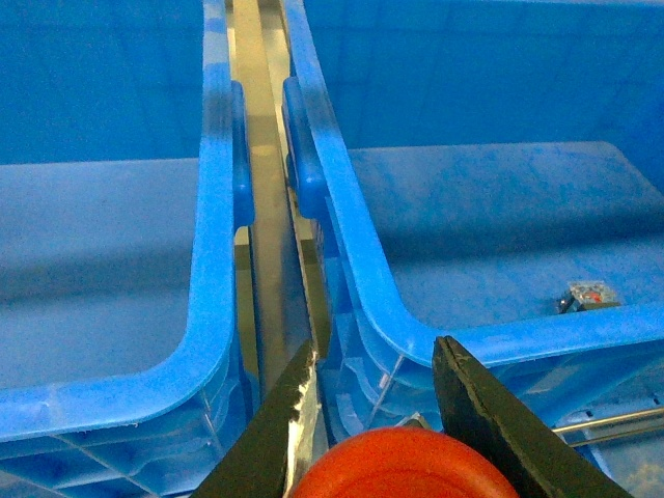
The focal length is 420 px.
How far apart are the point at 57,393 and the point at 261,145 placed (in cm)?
35.2

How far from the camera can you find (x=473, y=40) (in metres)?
0.378

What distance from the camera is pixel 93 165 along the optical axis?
40.2 cm

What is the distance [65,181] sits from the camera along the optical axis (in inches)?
15.29

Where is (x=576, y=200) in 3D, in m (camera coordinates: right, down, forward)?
(0.255, -0.063, 0.452)

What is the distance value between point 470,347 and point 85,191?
0.381 metres

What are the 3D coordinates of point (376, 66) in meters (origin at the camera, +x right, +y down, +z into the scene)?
(0.032, -0.175, 0.379)

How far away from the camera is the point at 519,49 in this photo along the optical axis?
0.394 metres

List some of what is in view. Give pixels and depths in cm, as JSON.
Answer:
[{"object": "metal rail", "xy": [265, 208], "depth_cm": 38.1}, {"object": "small grey block", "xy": [588, 296], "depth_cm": 33.1}]

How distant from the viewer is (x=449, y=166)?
0.458 meters

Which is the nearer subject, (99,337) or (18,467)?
(18,467)

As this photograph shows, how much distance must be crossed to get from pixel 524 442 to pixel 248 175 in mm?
181

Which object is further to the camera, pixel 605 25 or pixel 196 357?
pixel 605 25

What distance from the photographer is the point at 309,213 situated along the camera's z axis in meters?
0.223

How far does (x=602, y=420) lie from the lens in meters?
0.287

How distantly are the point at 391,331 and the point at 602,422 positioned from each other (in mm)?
236

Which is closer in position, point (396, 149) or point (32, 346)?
point (32, 346)

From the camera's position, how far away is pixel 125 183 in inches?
15.54
